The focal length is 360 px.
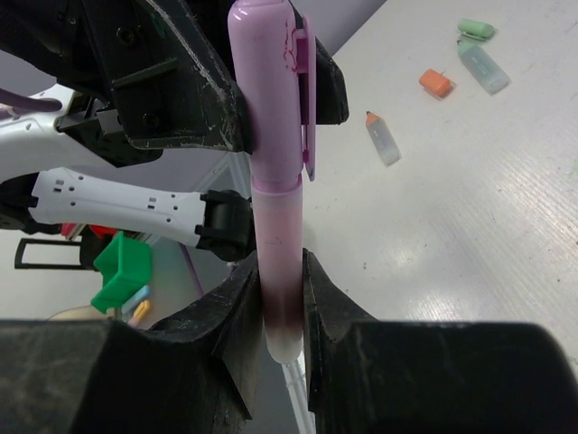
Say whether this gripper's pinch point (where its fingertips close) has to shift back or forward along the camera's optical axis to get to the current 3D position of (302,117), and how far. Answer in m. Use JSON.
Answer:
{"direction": "back", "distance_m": 0.055}

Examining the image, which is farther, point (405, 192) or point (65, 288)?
point (65, 288)

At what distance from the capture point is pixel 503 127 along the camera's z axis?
1.322 ft

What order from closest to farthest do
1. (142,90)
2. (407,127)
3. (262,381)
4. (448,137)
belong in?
(262,381)
(142,90)
(448,137)
(407,127)

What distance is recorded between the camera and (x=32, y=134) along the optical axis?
0.899ft

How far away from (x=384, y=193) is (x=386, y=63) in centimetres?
22.7

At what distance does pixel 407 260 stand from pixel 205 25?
359mm

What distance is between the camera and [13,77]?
0.542m

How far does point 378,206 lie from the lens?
0.482 metres

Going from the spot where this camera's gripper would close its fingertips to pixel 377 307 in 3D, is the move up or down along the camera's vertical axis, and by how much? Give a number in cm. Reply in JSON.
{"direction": "down", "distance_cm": 9.5}

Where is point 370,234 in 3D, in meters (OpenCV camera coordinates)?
(0.100, 0.026, 0.476)

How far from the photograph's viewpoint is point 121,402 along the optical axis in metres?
0.031

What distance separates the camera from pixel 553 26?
0.403m

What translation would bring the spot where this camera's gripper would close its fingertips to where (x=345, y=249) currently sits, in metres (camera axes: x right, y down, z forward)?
(0.074, 0.029, 0.347)

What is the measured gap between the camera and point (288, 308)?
3.43 inches

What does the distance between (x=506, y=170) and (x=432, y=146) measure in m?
0.099

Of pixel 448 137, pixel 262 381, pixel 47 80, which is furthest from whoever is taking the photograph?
pixel 47 80

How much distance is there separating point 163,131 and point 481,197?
14.49 inches

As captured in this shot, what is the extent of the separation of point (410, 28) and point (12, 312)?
2.152m

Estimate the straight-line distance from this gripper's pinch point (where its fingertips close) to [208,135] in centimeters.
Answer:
7.0

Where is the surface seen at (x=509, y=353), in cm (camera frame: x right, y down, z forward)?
(2.0, 1.3, 3.3)

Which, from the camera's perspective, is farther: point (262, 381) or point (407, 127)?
point (407, 127)

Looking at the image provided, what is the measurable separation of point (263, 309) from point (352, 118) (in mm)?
524

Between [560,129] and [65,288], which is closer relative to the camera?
[560,129]

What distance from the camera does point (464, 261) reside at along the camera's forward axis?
38.4 centimetres

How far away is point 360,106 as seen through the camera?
567 millimetres

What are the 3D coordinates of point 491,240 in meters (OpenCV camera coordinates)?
(0.207, 0.027, 0.372)
